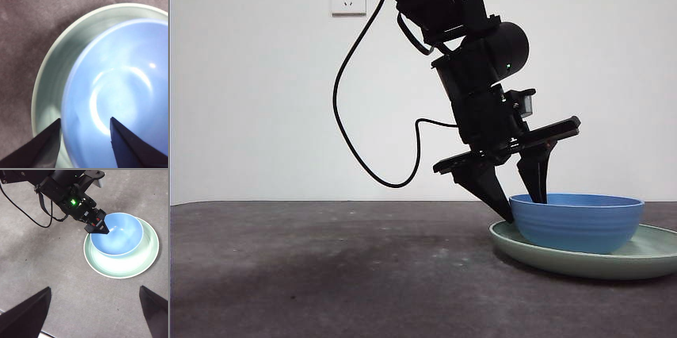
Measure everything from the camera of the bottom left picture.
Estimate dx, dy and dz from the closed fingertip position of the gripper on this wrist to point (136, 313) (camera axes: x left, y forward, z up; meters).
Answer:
(-0.110, 0.230, -0.107)

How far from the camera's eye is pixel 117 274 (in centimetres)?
40.0

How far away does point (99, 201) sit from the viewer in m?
0.549

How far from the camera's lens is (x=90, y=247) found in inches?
17.97

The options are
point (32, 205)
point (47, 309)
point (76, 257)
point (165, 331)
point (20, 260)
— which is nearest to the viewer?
point (165, 331)

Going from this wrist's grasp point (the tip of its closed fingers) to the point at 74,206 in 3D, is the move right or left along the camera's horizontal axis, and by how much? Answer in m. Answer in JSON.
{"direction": "left", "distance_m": 0.029}

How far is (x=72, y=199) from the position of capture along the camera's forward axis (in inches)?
12.50

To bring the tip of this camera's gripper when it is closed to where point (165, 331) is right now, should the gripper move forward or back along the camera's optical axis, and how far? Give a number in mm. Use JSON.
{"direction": "back", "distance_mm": 39}

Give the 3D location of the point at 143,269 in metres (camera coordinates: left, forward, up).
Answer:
(-0.144, 0.376, -0.037)

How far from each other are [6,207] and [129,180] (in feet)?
1.604

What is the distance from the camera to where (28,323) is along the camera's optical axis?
9.2 cm

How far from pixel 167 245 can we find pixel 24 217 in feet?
1.629

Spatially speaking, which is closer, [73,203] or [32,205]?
[73,203]

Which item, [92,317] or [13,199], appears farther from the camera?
[13,199]

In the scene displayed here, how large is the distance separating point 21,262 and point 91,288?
24.0 cm

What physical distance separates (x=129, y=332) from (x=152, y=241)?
233 mm

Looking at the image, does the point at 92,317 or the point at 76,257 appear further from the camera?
the point at 76,257

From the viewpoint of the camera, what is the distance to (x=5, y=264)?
20.37 inches

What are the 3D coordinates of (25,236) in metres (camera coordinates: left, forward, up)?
(0.198, 0.554, 0.059)

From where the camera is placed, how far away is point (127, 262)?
0.413 m

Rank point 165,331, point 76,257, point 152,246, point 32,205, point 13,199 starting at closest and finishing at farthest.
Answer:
point 165,331 < point 152,246 < point 76,257 < point 32,205 < point 13,199

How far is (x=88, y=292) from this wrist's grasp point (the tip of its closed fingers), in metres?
0.291

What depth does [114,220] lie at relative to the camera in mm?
458

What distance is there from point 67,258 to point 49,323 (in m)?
0.179

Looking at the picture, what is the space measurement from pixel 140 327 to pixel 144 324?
0.034 feet

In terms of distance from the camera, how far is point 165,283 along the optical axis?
367mm

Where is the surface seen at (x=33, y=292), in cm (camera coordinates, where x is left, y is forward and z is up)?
(13.7, 44.7, -10.4)
